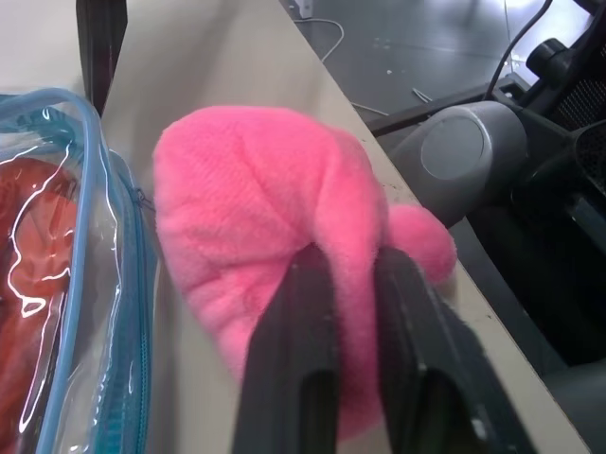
Looking through the camera, the point at column 44, row 188 is about 15.5 centimeters away.
From the viewpoint of this photo, the point at column 255, row 235 is 9.3 centimeters away.
The range offset of the point at column 68, row 206 beyond the point at column 223, row 231 is 5.7 centimeters.
Measured from the camera, the point at column 163, row 366 is 12.9 centimeters away.
Going straight from the point at column 169, row 224 to the point at column 68, row 206 covers 8.1 centimeters.
The Euclidean distance from the point at column 223, row 231 to the point at column 163, row 366 measures 6.6 centimeters.
From the look of it, the point at column 177, row 204 is 9.6 centimeters from the camera.
The camera depth at the point at column 169, row 224 is 9.7 centimeters.
